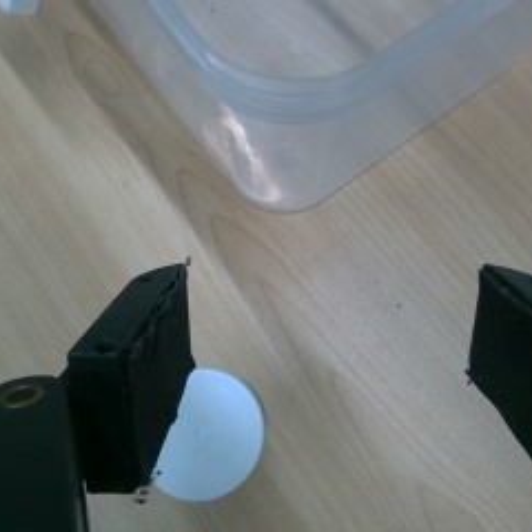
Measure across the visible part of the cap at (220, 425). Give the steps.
Physical size ~ 3.9 cm
Endpoints: (192, 500), (239, 378)
Size in pixels = sqrt((239 - 192)**2 + (500 - 378)**2) = 131 px
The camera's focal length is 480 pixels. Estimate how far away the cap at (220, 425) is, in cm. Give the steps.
Distance = focal length * physical size / size in pixels = 480 * 3.9 / 131 = 14.3 cm
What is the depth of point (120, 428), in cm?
7.1
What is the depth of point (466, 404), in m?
0.21
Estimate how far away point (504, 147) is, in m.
0.24
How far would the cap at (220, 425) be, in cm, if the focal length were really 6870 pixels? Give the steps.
Distance = focal length * physical size / size in pixels = 6870 * 3.9 / 131 = 204.5 cm
